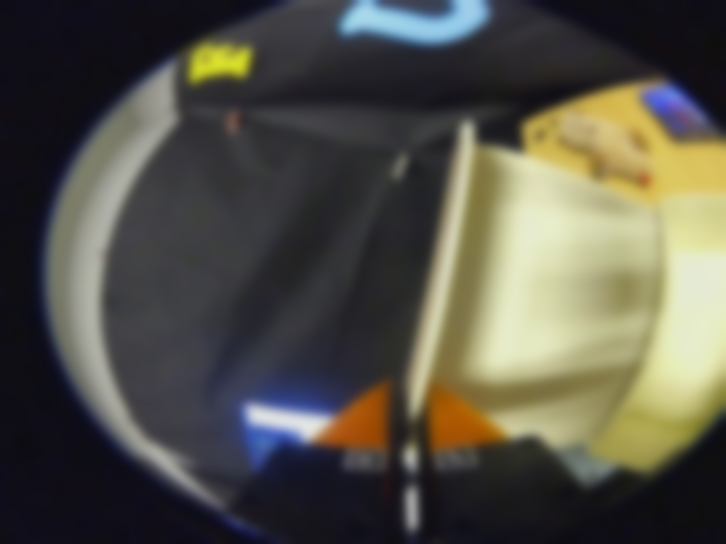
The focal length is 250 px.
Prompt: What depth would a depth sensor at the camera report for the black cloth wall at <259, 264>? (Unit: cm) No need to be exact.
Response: 75

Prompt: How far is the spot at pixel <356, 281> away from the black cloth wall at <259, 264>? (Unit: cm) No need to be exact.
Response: 32

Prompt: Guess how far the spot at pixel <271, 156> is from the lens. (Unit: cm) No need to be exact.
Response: 75

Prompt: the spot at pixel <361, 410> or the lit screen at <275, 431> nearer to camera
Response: spot at pixel <361, 410>

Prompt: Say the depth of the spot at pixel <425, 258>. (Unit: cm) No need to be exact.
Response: 81

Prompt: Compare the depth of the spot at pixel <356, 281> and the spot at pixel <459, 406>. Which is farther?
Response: spot at pixel <356, 281>

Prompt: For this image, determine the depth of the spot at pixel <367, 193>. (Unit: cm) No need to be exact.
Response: 80

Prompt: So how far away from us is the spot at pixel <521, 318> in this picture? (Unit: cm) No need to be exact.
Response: 14

